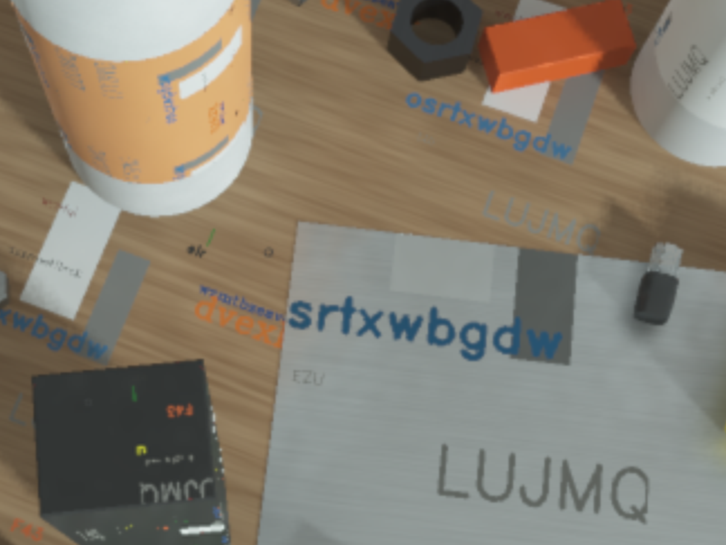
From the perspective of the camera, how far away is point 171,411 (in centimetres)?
36.7

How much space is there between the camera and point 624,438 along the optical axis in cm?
58.0

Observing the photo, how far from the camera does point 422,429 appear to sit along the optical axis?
574 millimetres

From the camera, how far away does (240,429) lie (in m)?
0.568

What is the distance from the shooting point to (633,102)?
629 millimetres

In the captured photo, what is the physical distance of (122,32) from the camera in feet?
1.408

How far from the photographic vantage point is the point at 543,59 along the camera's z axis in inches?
24.04

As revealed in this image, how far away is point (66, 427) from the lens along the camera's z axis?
1.192ft
